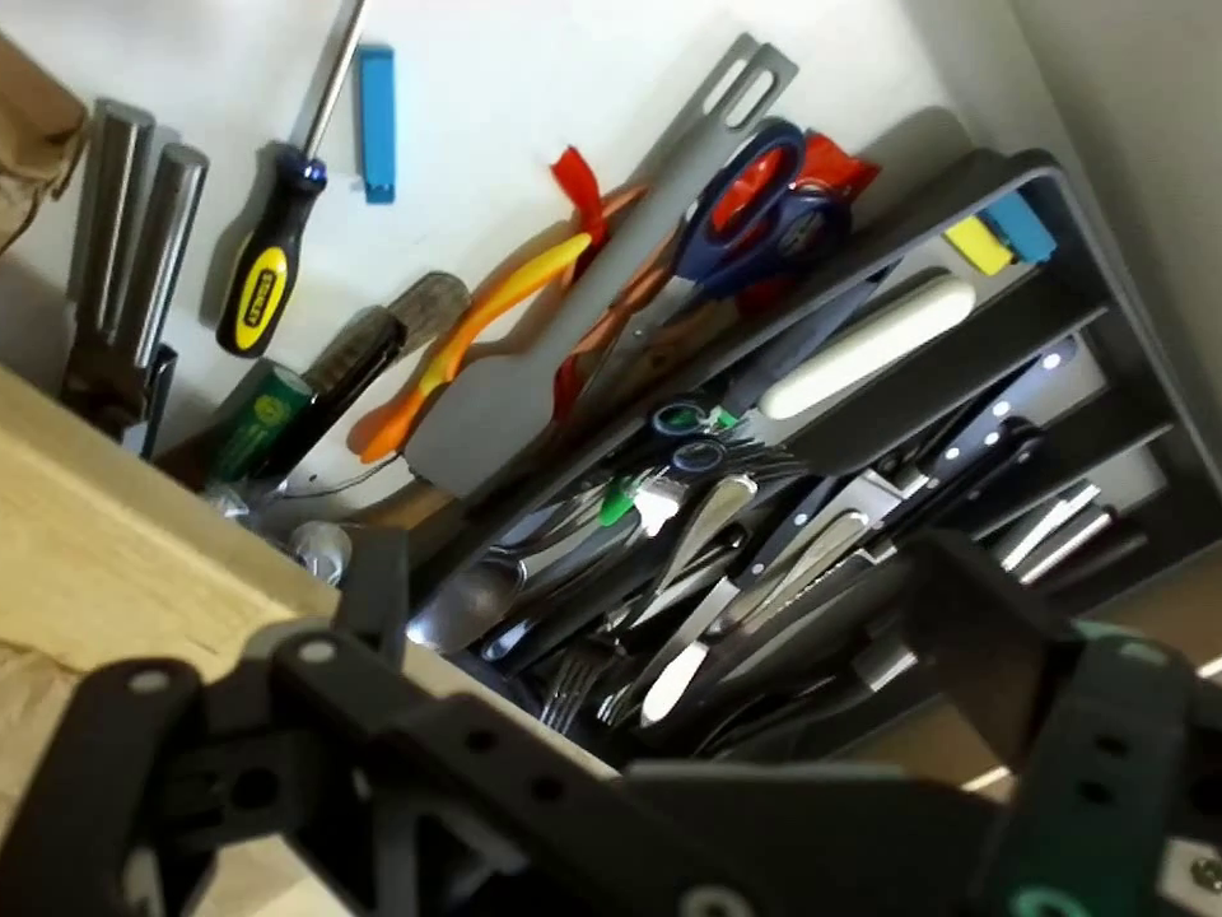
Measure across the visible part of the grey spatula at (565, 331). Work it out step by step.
True size ~ 24.1 cm
Edge pixels: (430, 481), (779, 95)
Size in pixels = sqrt((779 - 430)**2 + (481 - 95)**2) = 520 px
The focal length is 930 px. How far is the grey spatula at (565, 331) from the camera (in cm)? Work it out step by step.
Distance from the camera = focal length * true size / size in pixels = 930 * 24.1 / 520 = 43.1 cm
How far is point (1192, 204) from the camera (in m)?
0.36
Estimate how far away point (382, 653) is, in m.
0.13
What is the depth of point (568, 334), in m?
0.44
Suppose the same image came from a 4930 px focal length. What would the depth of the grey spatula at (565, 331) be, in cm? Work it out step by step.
Distance from the camera = focal length * true size / size in pixels = 4930 * 24.1 / 520 = 228.5 cm
